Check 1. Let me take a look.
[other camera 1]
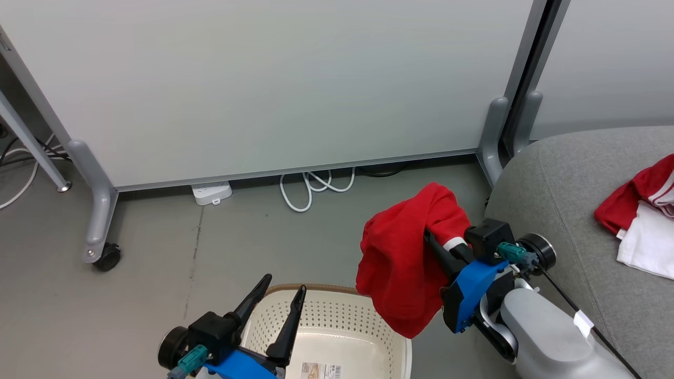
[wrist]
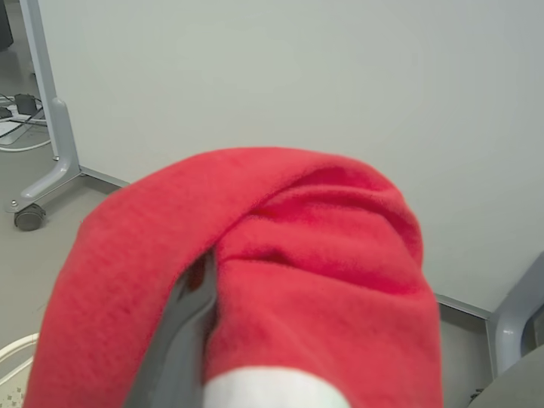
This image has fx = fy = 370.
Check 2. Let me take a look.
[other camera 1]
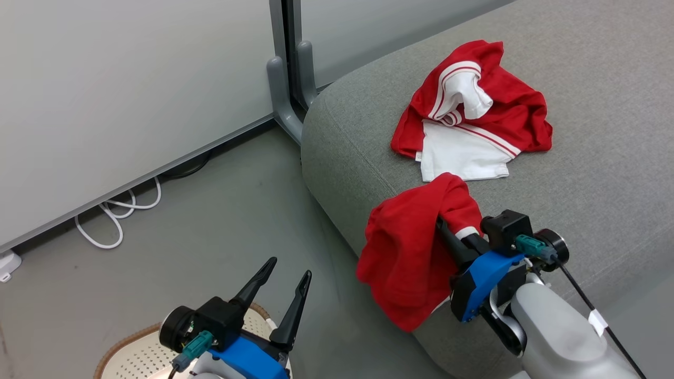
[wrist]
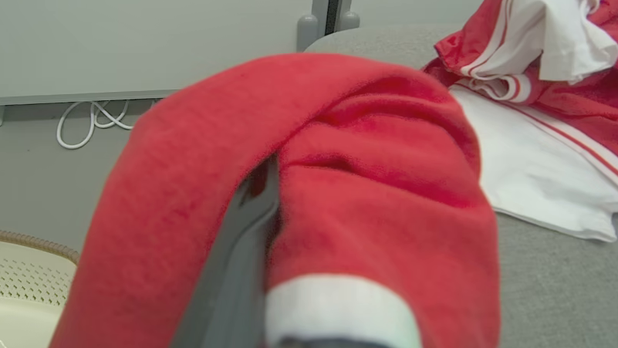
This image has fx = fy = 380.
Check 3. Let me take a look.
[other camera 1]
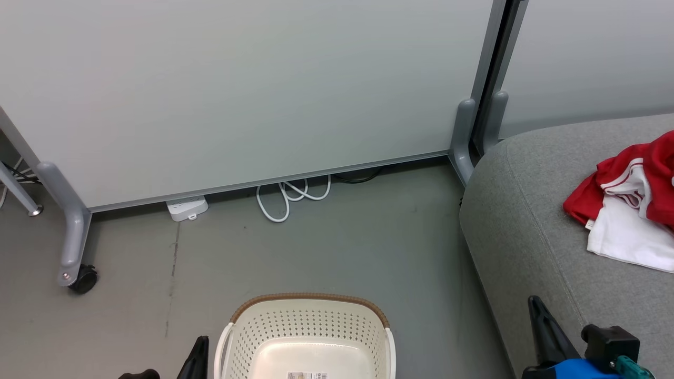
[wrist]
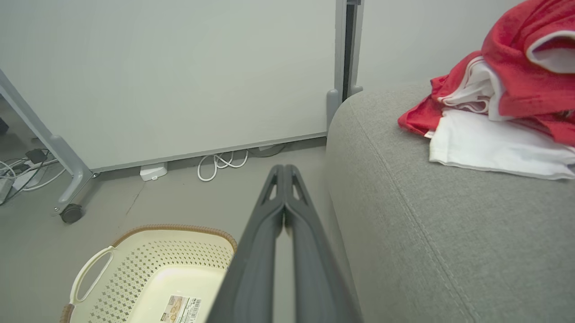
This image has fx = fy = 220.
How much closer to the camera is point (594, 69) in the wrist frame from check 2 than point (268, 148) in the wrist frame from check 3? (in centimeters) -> 67.3 cm
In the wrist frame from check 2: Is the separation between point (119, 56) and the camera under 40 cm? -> No
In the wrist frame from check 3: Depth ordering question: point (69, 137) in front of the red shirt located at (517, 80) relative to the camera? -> No
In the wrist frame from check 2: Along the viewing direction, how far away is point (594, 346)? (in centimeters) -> 19.9 cm
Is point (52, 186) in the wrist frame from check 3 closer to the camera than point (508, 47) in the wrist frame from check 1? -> No
